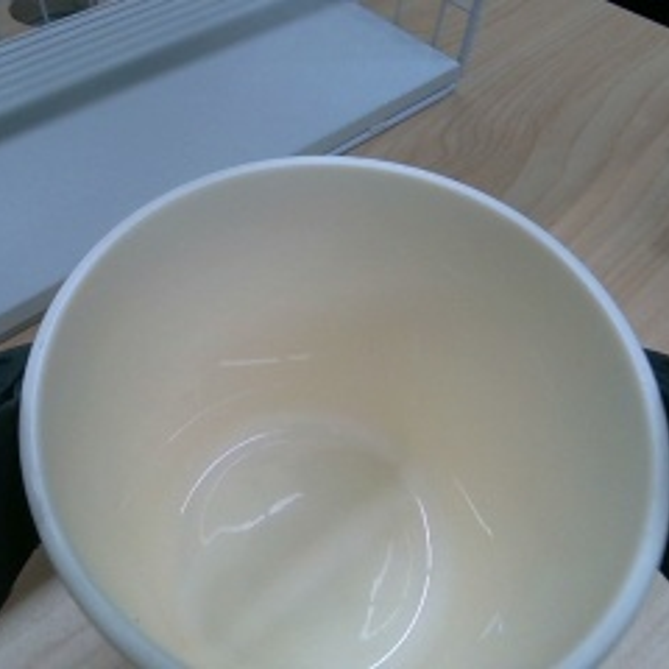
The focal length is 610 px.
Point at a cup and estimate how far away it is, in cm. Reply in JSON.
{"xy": [341, 419], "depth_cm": 12.7}
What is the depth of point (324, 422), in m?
0.128
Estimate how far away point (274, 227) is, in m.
0.098
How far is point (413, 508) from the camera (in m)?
0.118
